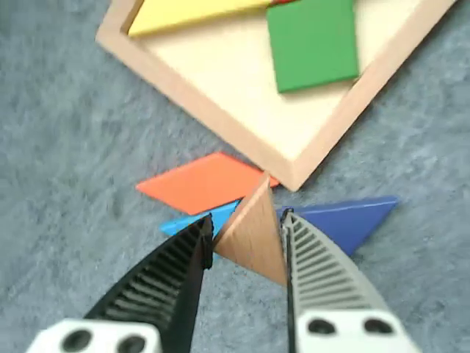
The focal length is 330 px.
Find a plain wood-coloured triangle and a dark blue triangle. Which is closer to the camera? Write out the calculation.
Plain wood-coloured triangle: at (253, 234), depth: about 11.8 cm
Dark blue triangle: at (341, 220), depth: about 16.1 cm
Depths: 11.8 < 16.1
Closer to the camera: plain wood-coloured triangle
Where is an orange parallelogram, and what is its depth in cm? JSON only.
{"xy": [205, 183], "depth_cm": 16.7}
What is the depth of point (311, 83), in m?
0.146
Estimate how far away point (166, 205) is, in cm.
18.5
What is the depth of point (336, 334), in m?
0.071
